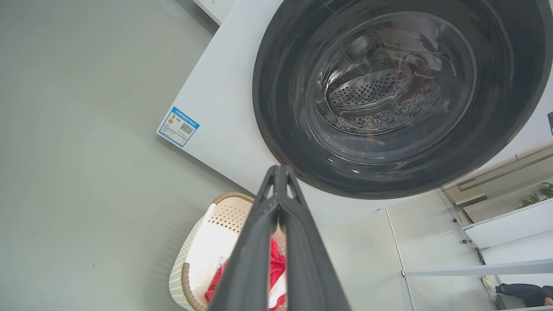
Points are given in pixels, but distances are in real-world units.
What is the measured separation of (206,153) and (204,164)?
0.273 ft

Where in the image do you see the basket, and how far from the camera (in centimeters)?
(224, 214), 51.0 centimeters

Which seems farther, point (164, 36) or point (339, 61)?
point (164, 36)

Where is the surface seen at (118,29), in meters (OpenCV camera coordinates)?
(-0.502, -0.419, 0.630)

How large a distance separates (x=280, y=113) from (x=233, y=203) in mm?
236

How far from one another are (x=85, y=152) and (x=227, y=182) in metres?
0.344

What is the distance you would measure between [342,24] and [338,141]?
0.792ft

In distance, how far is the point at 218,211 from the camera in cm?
49.9

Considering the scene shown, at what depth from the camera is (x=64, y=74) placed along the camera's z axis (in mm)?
460

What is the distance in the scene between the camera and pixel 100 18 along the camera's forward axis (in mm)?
600

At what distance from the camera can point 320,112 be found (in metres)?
0.450

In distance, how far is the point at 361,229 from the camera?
3.565 feet

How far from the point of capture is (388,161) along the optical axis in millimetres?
493

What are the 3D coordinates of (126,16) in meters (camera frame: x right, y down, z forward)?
(-0.515, -0.500, 0.682)

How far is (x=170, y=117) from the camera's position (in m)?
0.491

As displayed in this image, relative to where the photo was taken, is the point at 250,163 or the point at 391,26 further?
the point at 250,163

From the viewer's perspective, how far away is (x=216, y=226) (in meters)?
0.520
